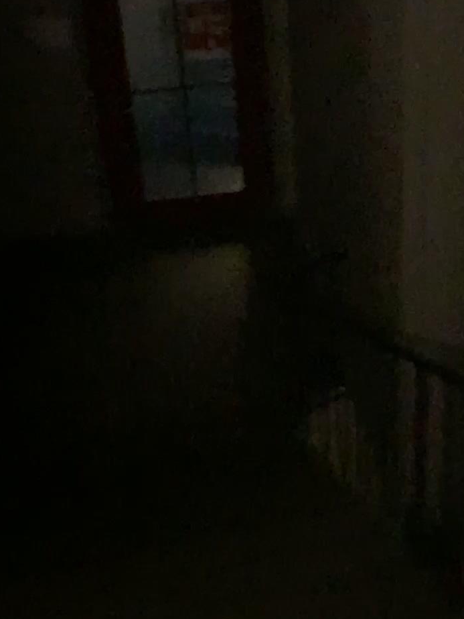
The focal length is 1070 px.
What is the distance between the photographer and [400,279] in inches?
183

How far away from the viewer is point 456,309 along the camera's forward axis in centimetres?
431

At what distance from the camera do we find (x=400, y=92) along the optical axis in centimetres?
414

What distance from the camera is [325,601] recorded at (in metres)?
3.59

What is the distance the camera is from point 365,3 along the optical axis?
4251 millimetres

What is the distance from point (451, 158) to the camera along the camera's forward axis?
394 cm

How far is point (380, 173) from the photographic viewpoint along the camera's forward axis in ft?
15.0
